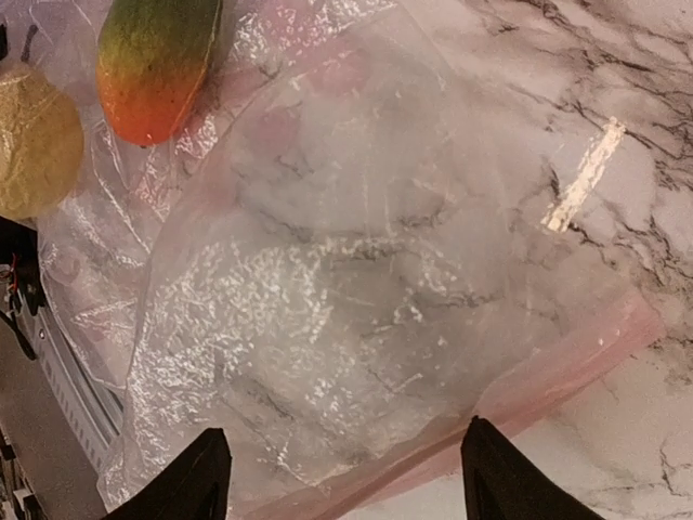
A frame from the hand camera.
Sliding a ruler held flat across the picture from its bottom edge upward, which of the bumpy yellow fruit located at x=41, y=135 or the green-orange fruit located at x=157, y=43 does the ruler reach first?
The bumpy yellow fruit.
If paint floods the photo upward from the bottom, does the bumpy yellow fruit located at x=41, y=135 stay clear of it longer than the green-orange fruit located at x=157, y=43?
No.
Holding the gripper still, which way must the green-orange fruit located at x=157, y=43 be shifted, left or right as the camera sees it, to end up at the gripper?
Right.
Pushing the bumpy yellow fruit located at x=41, y=135 from its right side in the image, would it travel toward the middle or the edge of the photo?
The edge.
From the camera's view, is it untrue that the green-orange fruit located at x=157, y=43 is not to the right of the bumpy yellow fruit located at x=41, y=135?
Yes.
